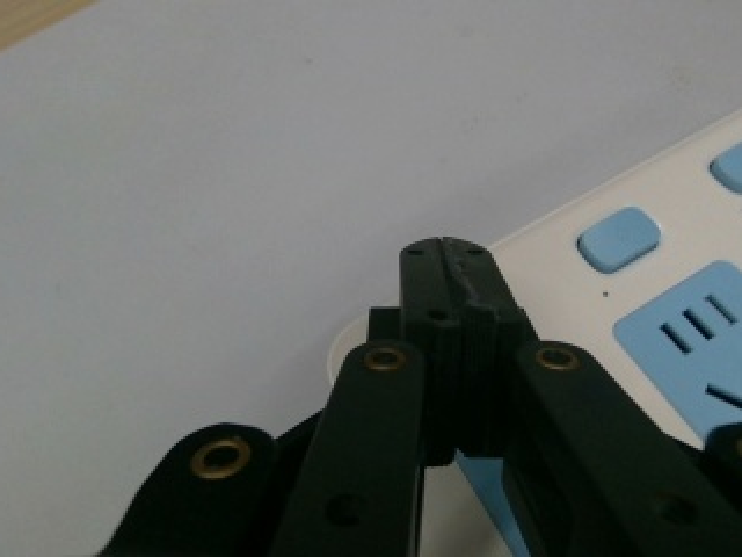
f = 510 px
Before the grasp: does the blue switch at <622, 237> fit within a 0.9 inches grip aperture?
Yes.
For this image, determine the depth of the power strip.
Approximately 4.4 inches.
Where along the depth axis is the blue switch at <622, 237>, counting from the camera?
Approximately 4.6 inches.
